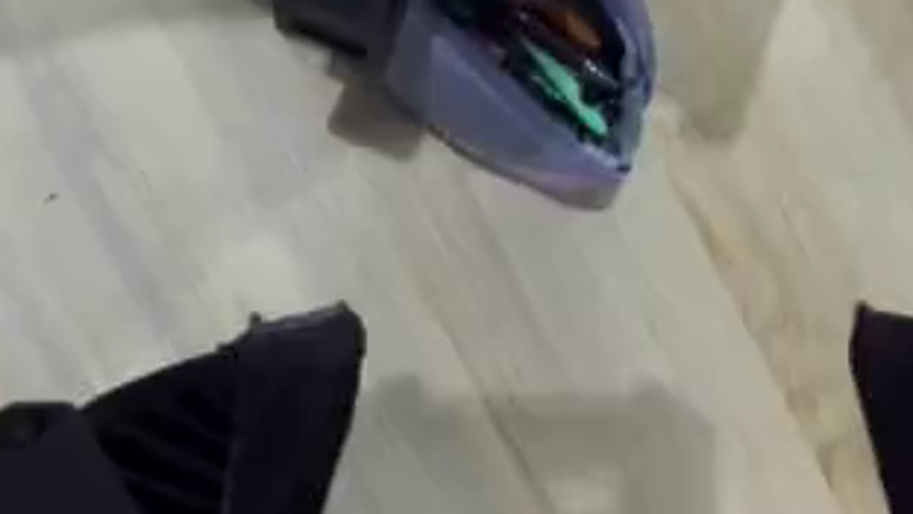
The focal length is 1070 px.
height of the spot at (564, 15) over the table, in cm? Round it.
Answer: ~8 centimeters
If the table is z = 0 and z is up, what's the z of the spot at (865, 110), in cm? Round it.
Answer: ~0 centimeters
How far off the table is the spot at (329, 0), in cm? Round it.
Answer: ~19 centimeters
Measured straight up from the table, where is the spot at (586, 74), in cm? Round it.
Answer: ~7 centimeters
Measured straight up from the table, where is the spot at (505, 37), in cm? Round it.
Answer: ~8 centimeters
